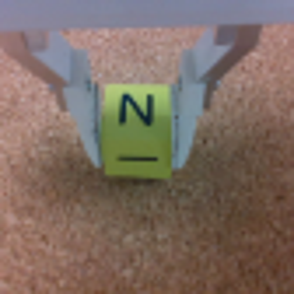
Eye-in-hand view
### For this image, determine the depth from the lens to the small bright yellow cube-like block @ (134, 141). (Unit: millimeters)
174 mm

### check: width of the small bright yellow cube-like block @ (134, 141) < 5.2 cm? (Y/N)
Y

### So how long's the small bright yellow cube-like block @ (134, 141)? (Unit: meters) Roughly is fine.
0.04 m

